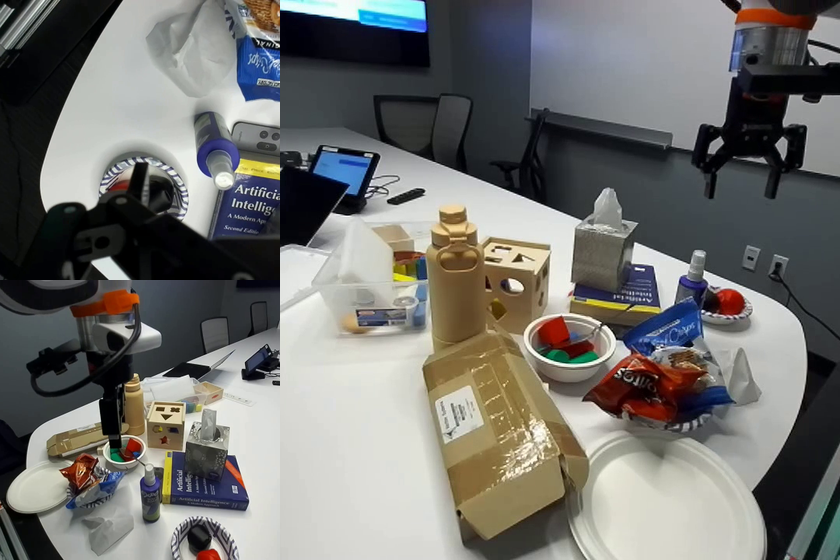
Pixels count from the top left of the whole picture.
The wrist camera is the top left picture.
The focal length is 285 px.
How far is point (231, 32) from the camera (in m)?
0.385
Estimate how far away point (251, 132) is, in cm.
45.6
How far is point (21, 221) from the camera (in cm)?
152.6
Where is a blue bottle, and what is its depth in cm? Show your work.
Position in the image: (216, 147)
Edges: (196, 159), (233, 142)
Size in the image = √((233 − 196)² + (159 − 142)²) = 41 px
Real size ≈ 4.7 cm
Distance from the camera = focal length × real size ÷ size in the image = 285 × 4.7 ÷ 41 = 32.7 cm
